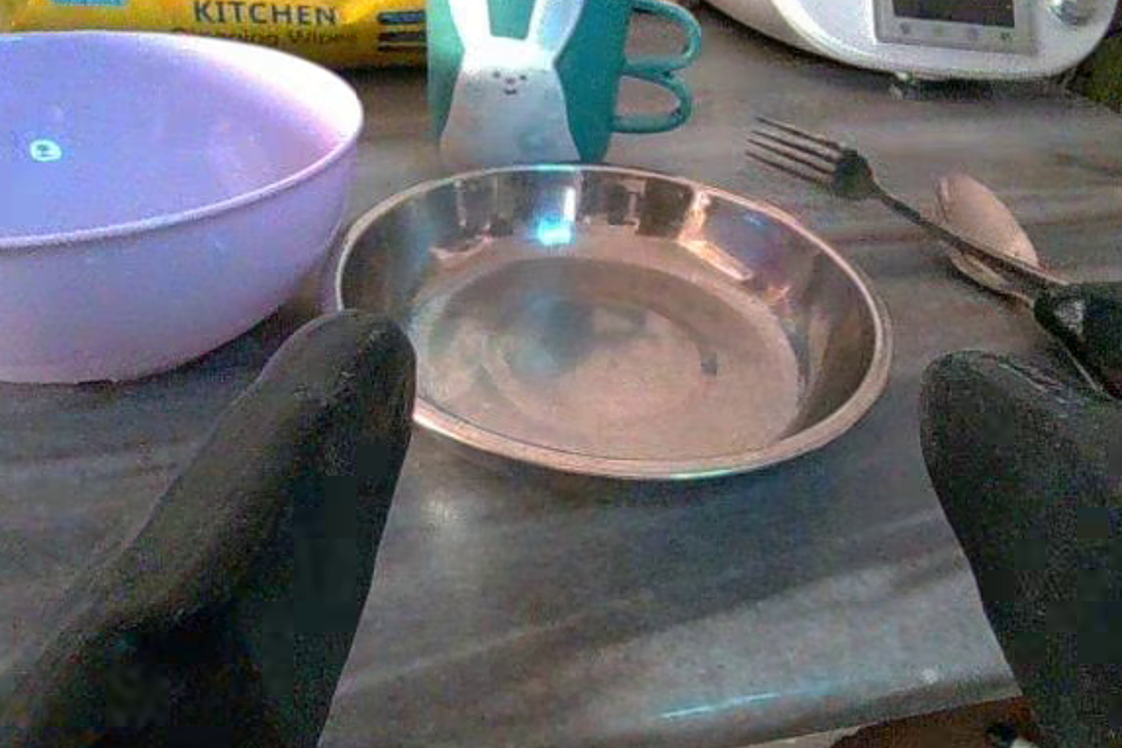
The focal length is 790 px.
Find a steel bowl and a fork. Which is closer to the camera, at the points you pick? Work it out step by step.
Steel bowl: pixel (627, 324), depth ≈ 25.6 cm
Fork: pixel (827, 163), depth ≈ 40.8 cm
Depths: 25.6 < 40.8
Answer: steel bowl
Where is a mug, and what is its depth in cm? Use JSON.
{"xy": [531, 10], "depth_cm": 27.5}
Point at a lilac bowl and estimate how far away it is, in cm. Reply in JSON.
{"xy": [165, 173], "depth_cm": 24.6}
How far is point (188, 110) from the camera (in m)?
0.251
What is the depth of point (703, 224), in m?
0.286
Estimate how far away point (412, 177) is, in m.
0.330
